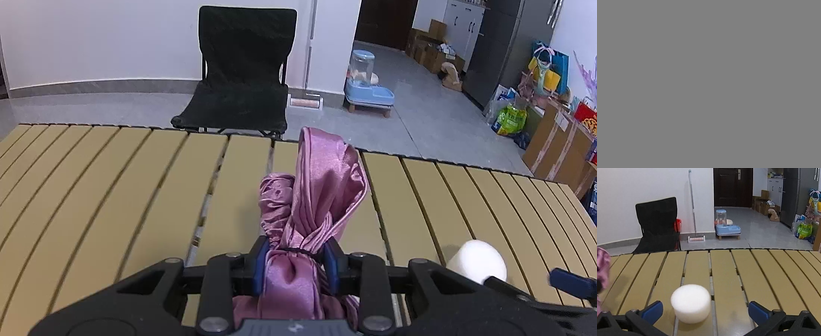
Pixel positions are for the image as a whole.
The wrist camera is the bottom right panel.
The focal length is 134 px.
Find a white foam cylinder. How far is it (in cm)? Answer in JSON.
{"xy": [691, 303], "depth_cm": 18.4}
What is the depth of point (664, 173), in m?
1.112
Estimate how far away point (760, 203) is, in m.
2.905
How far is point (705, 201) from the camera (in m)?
1.325
